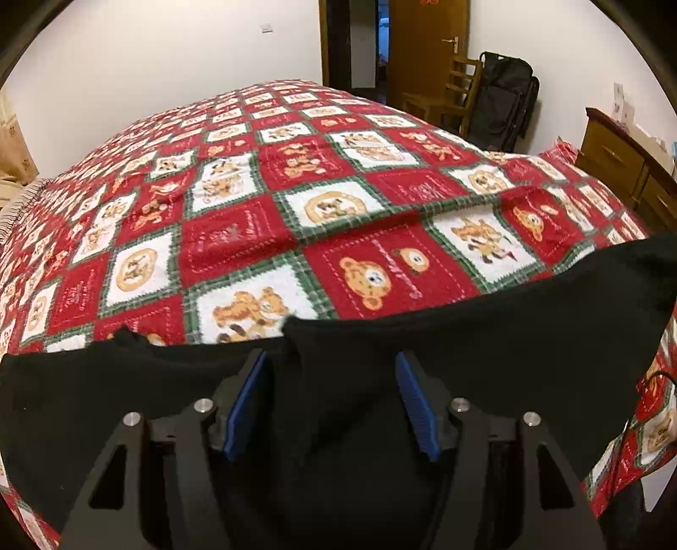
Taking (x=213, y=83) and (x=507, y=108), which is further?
(x=213, y=83)

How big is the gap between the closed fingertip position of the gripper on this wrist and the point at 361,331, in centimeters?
2.0

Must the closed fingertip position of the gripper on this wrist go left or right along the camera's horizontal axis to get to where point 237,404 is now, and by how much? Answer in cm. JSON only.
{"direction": "left", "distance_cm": 3.0}

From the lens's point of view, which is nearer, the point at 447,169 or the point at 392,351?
the point at 392,351

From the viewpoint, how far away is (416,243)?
0.625ft

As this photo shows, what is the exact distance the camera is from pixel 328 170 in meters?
0.266

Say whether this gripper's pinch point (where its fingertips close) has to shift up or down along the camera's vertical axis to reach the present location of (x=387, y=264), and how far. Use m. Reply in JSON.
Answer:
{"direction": "up", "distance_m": 0.052}

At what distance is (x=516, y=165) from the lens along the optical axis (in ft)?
0.908

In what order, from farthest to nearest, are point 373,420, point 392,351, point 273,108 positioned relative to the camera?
point 273,108 → point 392,351 → point 373,420

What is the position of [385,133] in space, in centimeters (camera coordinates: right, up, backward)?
(8.5, 24.6, -35.0)

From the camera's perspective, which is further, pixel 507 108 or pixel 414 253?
pixel 507 108

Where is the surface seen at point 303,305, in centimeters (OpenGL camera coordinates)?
(-1.7, -1.0, -16.3)

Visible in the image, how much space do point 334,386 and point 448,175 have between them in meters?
0.269

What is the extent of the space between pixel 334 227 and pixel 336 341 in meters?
0.097

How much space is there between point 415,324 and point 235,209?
0.195 m

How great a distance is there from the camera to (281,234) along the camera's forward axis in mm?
189

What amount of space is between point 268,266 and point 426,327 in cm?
11.5

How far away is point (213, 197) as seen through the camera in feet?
0.822

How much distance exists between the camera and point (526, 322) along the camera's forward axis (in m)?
0.130

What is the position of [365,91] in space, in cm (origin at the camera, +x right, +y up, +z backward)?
(53.6, 309.8, -317.6)

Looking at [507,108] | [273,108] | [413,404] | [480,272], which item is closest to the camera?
[413,404]

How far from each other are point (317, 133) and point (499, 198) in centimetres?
27.7

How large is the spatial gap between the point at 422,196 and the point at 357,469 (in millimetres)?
229

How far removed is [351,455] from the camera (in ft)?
0.305

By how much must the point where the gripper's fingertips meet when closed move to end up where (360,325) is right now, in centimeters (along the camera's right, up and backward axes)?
(1.5, 1.6, -0.2)

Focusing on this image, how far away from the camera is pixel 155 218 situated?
0.784 feet

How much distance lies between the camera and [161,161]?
0.346m
